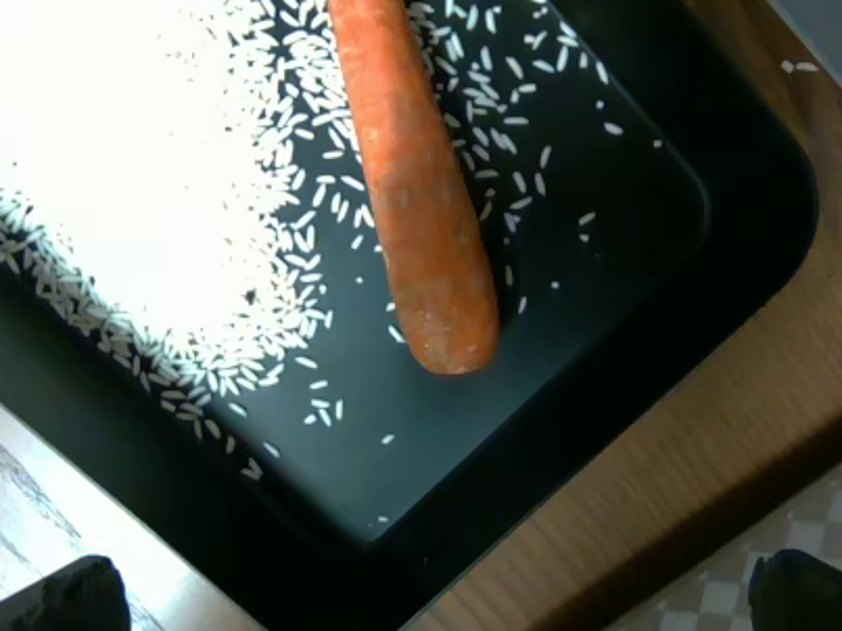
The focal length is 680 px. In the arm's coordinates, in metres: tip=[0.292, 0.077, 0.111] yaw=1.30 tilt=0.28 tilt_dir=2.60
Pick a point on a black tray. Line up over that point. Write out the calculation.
Black tray: pixel (331, 569)
Going straight down, the gripper lands at: (403, 387)
Offset right in the image ≈ -0.024 m
Offset up in the image ≈ -0.061 m
Image right, in the arm's axes = (cos(yaw), sin(yaw)) = (cos(1.30), sin(1.30)) = (0.267, 0.964)
Image up, in the arm's axes = (-sin(yaw), cos(yaw)) = (-0.964, 0.267)
Move = offset right × image right + offset up × image up = -0.024 × (0.267, 0.964) + (-0.061) × (-0.964, 0.267) = (0.052, -0.039) m
New position = tip + move = (0.292, 0.077) + (0.052, -0.039) = (0.344, 0.038) m
Length of the move = √(0.052² + (-0.039)²) = 0.065 m
Lined up to begin with (within 0.02 m)? 0.065 ≥ 0.02, so no
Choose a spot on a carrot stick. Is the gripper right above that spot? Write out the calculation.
Carrot stick: pixel (427, 230)
Going straight down, the gripper lands at: (403, 387)
Offset right in the image ≈ 0.005 m
Offset up in the image ≈ 0.048 m
Image right, in the arm's axes = (cos(yaw), sin(yaw)) = (cos(1.30), sin(1.30)) = (0.267, 0.964)
Image up, in the arm's axes = (-sin(yaw), cos(yaw)) = (-0.964, 0.267)
Move = offset right × image right + offset up × image up = 0.005 × (0.267, 0.964) + 0.048 × (-0.964, 0.267) = (-0.045, 0.018) m
New position = tip + move = (0.292, 0.077) + (-0.045, 0.018) = (0.247, 0.095) m
Length of the move = √((-0.045)² + 0.018²) = 0.048 m
Lined up (within 0.02 m)? 0.048 ≥ 0.02, so no
